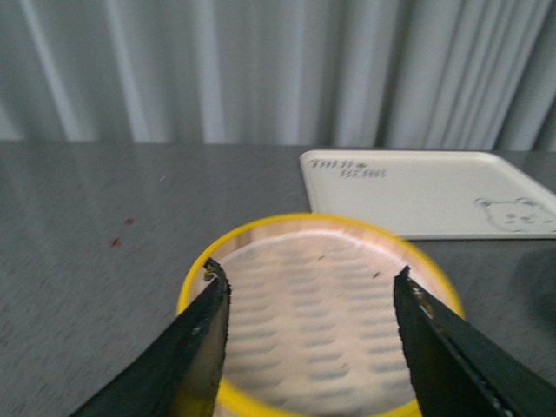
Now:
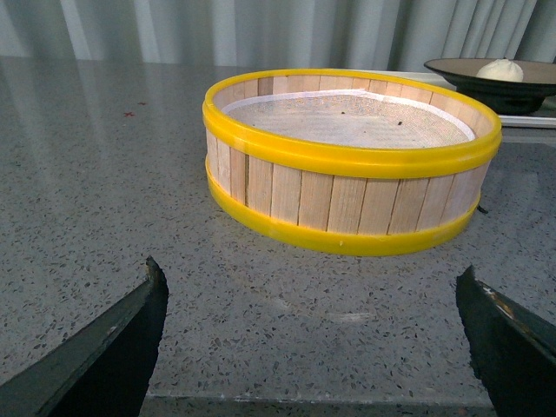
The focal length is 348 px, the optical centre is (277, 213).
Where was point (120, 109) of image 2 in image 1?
[107, 233]
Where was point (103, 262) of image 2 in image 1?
out of view
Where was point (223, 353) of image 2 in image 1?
out of view
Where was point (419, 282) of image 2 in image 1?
out of view
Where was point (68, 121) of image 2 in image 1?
[56, 258]
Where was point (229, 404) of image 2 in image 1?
out of view
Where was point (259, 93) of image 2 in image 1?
[238, 246]
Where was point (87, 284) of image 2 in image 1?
out of view
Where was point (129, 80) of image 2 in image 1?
[118, 176]
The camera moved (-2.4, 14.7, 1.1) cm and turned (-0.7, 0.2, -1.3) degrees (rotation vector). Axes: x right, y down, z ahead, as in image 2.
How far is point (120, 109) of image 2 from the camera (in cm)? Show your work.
In image 1: (107, 233)
Lens distortion: small
Without the rotation = (107, 233) rotated by (0.7, -0.2, 1.3) degrees = (105, 225)
Disparity in y = 225 - 109 = 116 px
Pixels from centre = 225 - 213 = 12 px
Depth = (focal length · move down - pixels from centre · move ahead) / disparity = (348 · 14.7 - 12 · 1.1) / 116 = (5115.6 - 13.2) / 116 = 5102.4 / 116 = 44.0 cm
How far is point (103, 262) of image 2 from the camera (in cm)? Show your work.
In image 1: out of view, so can't triangulate
Depth by eye ≈ 19.4 cm
